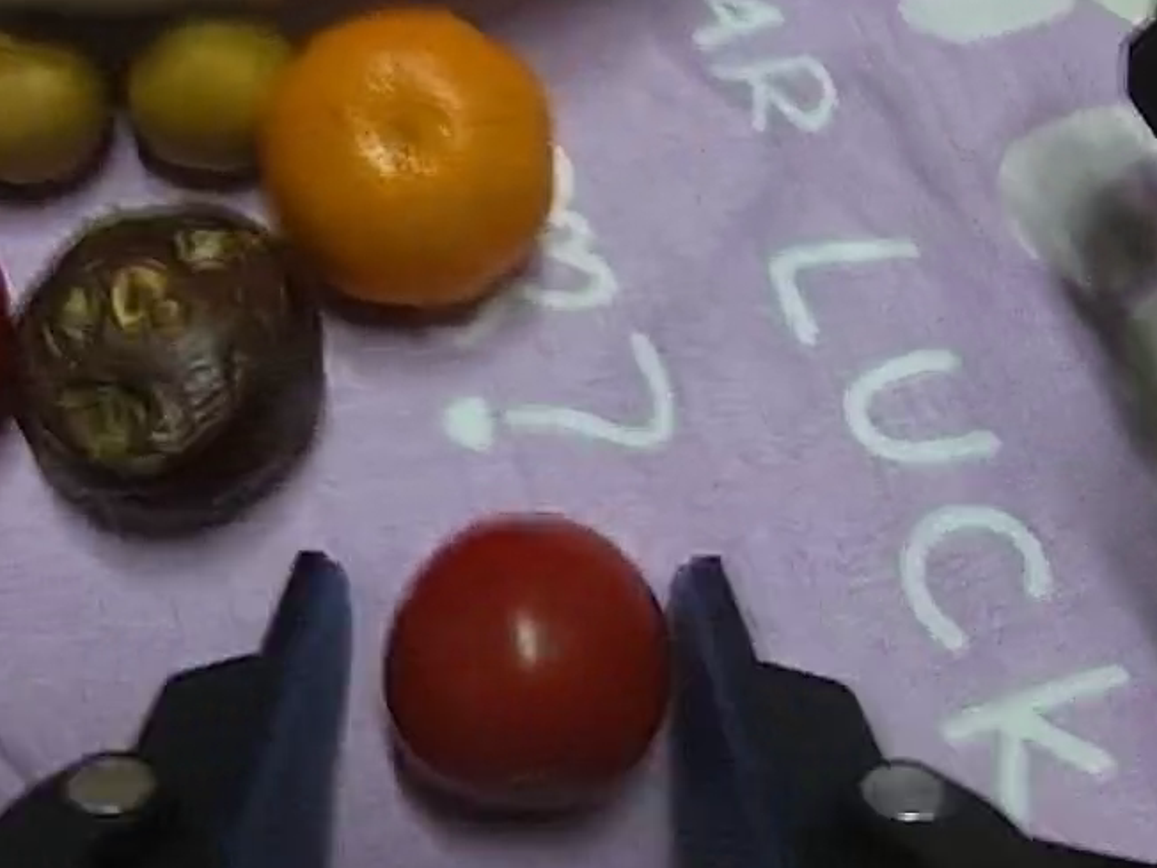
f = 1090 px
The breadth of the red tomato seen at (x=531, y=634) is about 2.9 cm.
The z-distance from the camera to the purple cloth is 17.4 cm.
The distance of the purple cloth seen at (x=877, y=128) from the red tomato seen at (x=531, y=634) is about 11.2 cm.
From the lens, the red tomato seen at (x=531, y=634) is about 10.2 cm away.
